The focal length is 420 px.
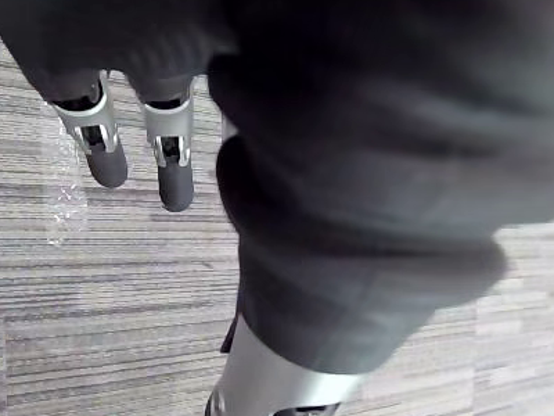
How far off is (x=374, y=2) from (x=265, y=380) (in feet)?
0.226

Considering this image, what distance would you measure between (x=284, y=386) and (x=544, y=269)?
3.925 ft

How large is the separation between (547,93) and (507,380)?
45.56 inches

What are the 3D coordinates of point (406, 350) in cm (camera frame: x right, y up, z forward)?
(25.6, -28.4, 84.7)

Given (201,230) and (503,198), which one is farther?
(201,230)

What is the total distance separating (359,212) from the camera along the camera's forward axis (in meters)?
0.065

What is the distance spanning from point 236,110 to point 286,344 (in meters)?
0.042

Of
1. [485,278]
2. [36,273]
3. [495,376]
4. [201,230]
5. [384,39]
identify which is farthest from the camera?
[495,376]

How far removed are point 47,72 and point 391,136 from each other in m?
0.088

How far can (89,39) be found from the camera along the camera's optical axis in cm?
9.0

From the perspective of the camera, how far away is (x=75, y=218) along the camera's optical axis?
0.535 meters

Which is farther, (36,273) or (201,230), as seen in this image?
(201,230)

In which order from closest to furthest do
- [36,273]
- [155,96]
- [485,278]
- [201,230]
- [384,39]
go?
[384,39] → [485,278] → [155,96] → [36,273] → [201,230]

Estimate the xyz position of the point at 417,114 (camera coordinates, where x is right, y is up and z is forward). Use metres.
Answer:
(0.018, 0.011, 0.058)

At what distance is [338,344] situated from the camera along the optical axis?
77mm

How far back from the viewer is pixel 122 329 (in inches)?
21.92

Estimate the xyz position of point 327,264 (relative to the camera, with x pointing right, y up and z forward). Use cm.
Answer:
(0.8, -0.9, 6.8)

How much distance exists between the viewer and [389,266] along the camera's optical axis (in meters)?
0.069

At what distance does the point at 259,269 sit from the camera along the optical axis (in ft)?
0.239

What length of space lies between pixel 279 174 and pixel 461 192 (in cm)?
2.7

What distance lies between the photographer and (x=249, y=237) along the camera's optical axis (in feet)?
0.237

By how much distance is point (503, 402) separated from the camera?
3.293 feet

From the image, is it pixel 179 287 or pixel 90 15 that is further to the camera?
pixel 179 287
